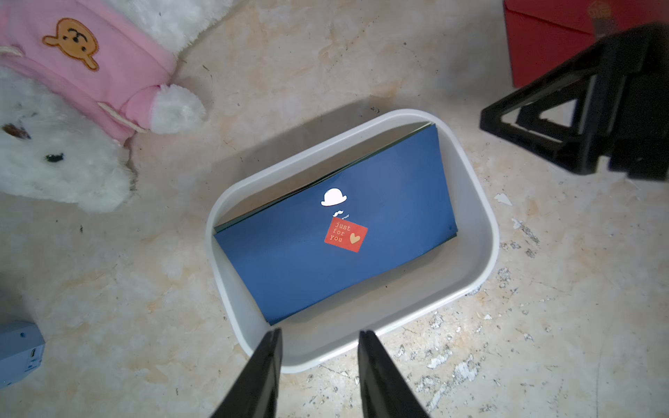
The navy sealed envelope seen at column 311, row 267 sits 133 millimetres from the gripper's fingertips.
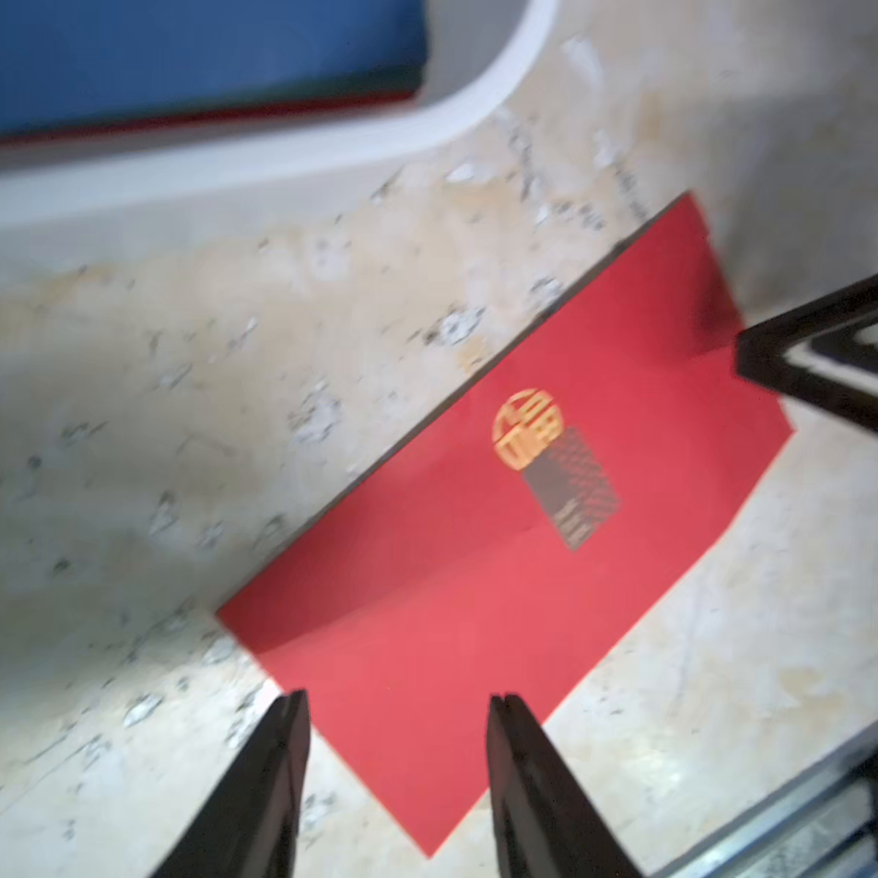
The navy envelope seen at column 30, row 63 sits 149 millimetres from the gripper's fingertips.
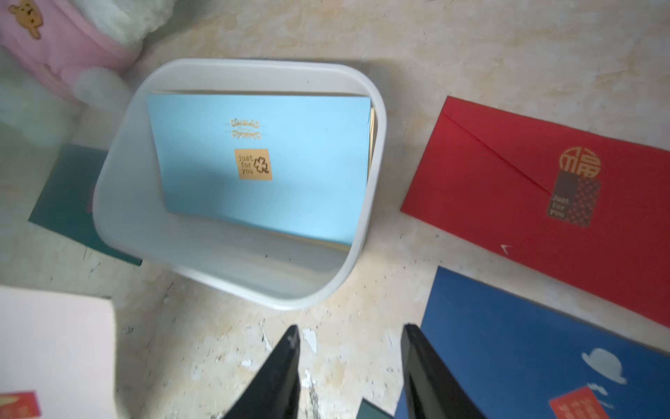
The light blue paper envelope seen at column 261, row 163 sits 157 millimetres from the gripper's fingertips.
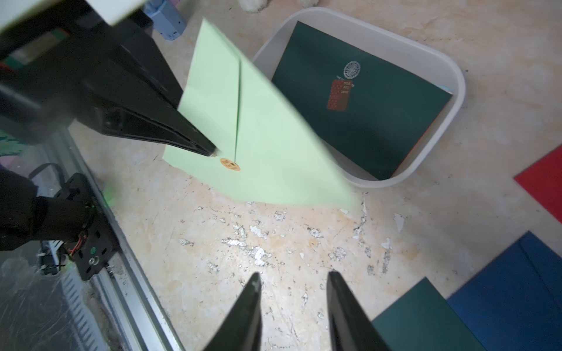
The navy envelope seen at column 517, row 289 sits 249 millimetres from the gripper's fingertips.
